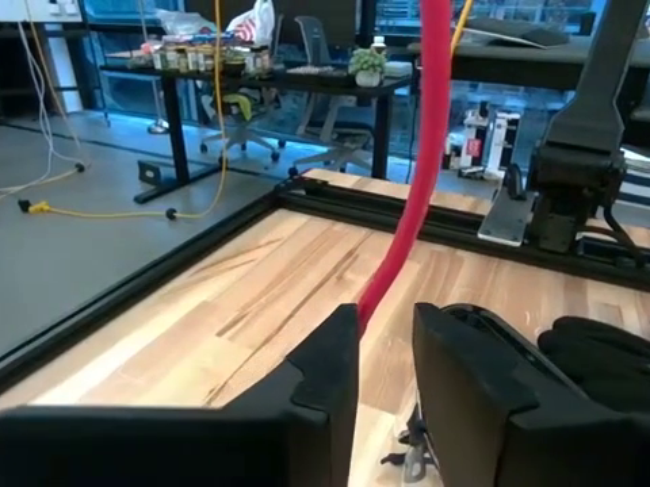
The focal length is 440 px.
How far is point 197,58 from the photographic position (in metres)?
2.046

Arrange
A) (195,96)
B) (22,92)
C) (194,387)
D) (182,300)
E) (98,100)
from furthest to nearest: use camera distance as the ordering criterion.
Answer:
1. (98,100)
2. (22,92)
3. (195,96)
4. (182,300)
5. (194,387)

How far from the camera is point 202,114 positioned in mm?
3689

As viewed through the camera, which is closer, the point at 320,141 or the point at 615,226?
the point at 615,226

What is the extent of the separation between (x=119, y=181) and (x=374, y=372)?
3.023 m

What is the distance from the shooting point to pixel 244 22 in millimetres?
2850

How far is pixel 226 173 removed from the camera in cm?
312.7

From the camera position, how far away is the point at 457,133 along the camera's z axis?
3.121m

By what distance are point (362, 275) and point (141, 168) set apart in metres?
2.850

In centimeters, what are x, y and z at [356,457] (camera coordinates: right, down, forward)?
(2.1, 14.1, 28.5)

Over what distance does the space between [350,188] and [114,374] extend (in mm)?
414

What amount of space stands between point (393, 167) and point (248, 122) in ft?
3.829

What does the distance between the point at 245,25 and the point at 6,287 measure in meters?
2.044

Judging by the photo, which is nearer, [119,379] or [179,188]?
[119,379]

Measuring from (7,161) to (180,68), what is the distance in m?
2.054

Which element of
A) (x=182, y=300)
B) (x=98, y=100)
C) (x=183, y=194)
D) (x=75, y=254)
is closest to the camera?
(x=182, y=300)

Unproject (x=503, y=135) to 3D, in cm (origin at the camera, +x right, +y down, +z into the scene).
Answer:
(120.9, -73.0, 294.5)

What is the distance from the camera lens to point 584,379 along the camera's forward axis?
1.087 feet

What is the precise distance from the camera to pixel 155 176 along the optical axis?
2.905 metres

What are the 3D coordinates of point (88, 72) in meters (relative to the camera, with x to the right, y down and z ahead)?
(-2.242, -1.626, 4.191)

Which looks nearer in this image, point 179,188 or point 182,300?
point 182,300

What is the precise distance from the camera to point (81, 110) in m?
4.406

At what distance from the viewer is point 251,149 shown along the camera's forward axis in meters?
3.590
